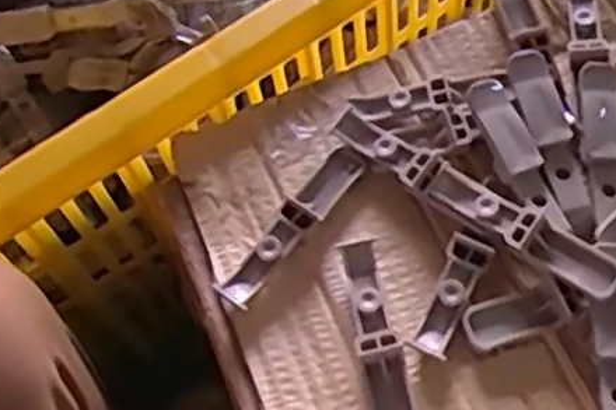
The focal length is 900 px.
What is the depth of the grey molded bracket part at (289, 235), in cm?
44.1
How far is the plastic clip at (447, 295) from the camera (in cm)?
41.8
